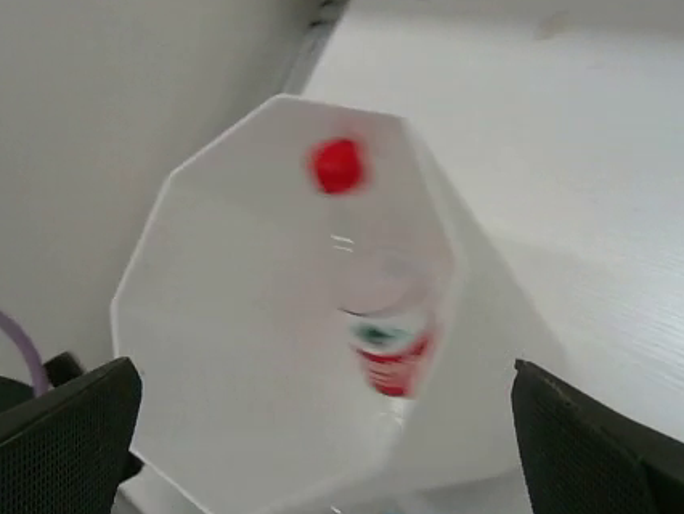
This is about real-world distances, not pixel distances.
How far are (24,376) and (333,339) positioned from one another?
22.1cm

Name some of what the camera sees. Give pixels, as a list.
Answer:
- red-capped bottle [374, 289]

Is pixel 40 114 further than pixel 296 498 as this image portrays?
Yes

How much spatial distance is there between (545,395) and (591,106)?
50.2 cm

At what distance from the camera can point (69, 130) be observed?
67.5cm

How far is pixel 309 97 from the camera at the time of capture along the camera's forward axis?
0.77m

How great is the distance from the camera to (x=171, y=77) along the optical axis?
2.439ft

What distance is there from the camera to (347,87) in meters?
0.74

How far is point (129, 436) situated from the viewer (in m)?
0.14

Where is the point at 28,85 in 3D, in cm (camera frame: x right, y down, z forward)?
(-30.8, -16.7, 63.1)

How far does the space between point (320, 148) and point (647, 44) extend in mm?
364

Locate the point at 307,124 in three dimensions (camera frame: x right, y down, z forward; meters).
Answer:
(-0.019, -0.073, 0.355)

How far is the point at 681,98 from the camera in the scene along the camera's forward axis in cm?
52.4

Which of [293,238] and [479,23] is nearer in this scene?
[293,238]

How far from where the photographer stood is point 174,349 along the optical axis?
391 mm

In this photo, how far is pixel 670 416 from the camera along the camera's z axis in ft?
1.46

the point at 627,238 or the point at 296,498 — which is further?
the point at 627,238

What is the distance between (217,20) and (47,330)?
0.41m
